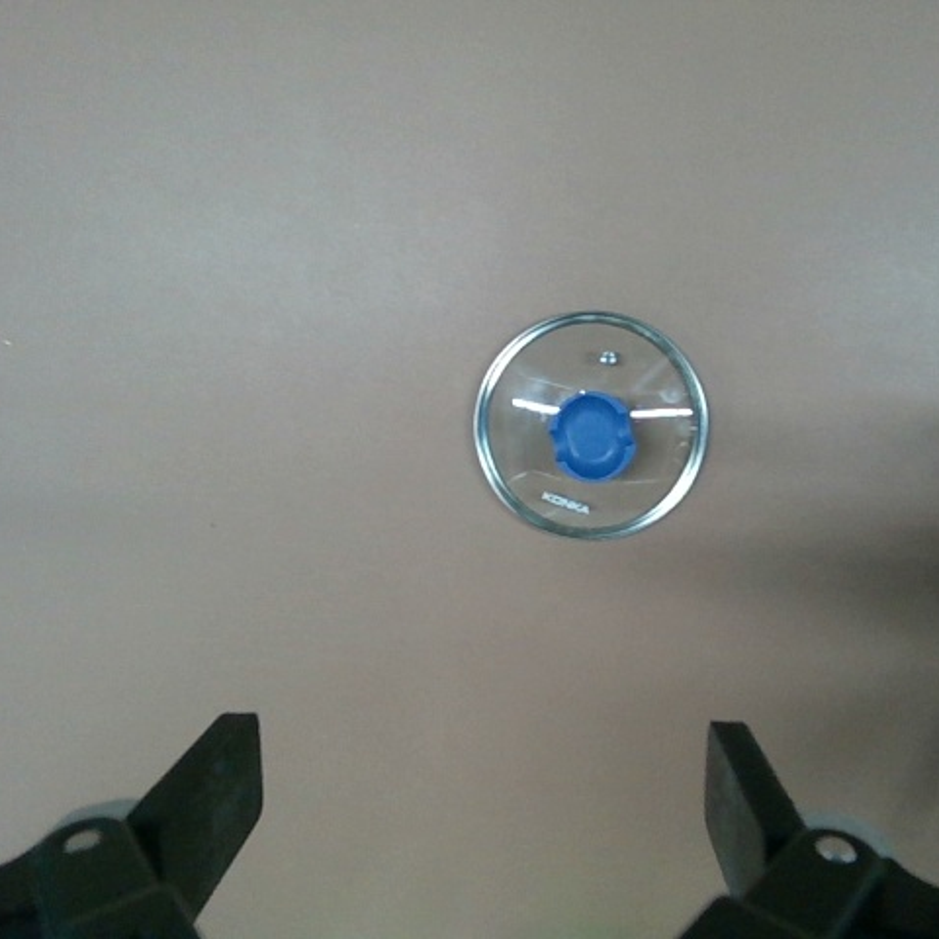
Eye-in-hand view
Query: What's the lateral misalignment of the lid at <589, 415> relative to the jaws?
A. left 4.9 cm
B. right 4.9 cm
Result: B.
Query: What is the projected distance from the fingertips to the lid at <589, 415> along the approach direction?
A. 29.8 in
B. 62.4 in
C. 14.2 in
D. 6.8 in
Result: C.
